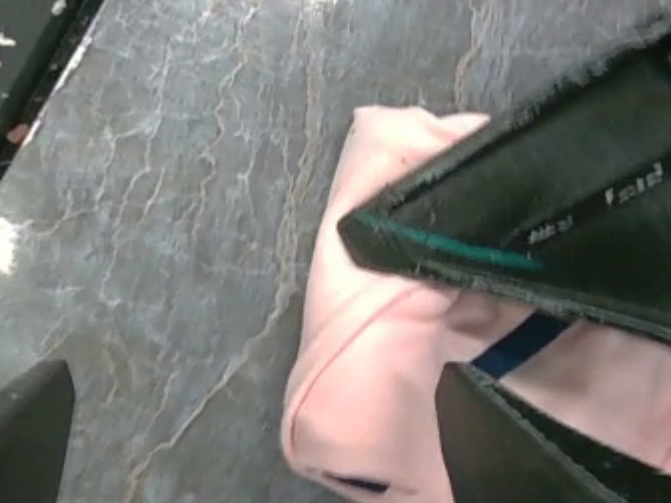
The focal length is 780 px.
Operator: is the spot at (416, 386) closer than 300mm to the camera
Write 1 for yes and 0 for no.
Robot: 1
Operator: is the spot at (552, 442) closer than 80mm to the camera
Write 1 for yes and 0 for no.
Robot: 0
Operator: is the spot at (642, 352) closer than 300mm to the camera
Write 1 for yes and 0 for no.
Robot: 1
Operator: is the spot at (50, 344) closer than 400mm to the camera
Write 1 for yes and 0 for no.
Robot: 1
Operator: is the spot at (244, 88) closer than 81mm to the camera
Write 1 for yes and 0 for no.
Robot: 0
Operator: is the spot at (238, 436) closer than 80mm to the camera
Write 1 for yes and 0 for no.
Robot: 0
